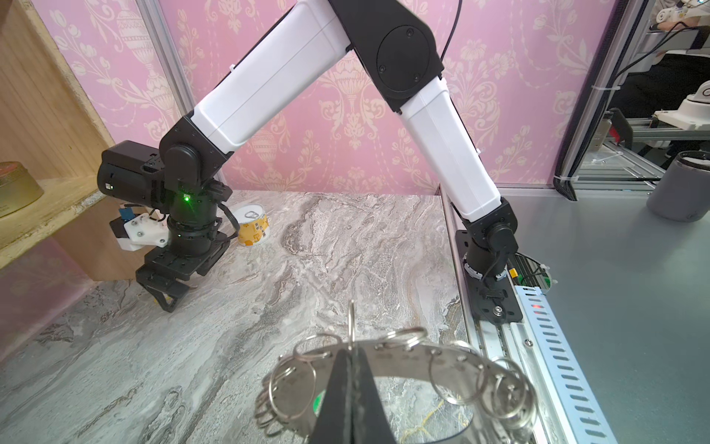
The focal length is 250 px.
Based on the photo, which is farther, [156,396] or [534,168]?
[534,168]

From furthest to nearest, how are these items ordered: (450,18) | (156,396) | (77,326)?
(450,18), (77,326), (156,396)

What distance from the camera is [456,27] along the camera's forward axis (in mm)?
531

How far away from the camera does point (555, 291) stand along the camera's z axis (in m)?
0.412

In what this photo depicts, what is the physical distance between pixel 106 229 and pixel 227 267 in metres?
0.207

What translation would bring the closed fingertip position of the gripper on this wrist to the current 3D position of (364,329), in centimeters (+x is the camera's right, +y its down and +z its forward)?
(2.1, 11.1, 29.5)

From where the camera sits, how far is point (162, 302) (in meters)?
0.378

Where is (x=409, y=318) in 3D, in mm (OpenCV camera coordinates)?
(91, 149, 396)

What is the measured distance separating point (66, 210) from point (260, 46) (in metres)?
0.306

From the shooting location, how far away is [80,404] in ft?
1.100

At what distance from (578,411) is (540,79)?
1.911 ft

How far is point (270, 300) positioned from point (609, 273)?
593 mm

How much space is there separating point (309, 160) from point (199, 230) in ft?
1.504

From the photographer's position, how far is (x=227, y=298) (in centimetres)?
45.4

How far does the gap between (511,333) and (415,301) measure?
140 mm

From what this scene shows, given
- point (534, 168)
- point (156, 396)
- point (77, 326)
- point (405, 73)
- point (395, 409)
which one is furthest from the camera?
point (534, 168)

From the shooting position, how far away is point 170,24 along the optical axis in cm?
62.7

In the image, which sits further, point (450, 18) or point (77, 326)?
point (450, 18)

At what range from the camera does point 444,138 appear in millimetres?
287

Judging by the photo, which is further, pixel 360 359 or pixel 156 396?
pixel 156 396

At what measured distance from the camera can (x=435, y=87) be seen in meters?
0.253

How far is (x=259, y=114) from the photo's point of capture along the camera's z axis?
27.1 centimetres

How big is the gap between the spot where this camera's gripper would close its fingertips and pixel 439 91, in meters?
0.253

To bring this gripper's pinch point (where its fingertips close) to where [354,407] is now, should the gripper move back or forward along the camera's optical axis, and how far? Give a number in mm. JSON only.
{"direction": "back", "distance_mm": 27}

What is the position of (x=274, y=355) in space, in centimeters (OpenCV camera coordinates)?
(-11.3, 18.9, 36.7)

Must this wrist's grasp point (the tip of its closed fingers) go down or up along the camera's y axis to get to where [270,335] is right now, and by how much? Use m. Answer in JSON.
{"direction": "down", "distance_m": 0.122}

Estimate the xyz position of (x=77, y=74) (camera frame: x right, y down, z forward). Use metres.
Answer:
(-0.538, -0.263, 0.487)
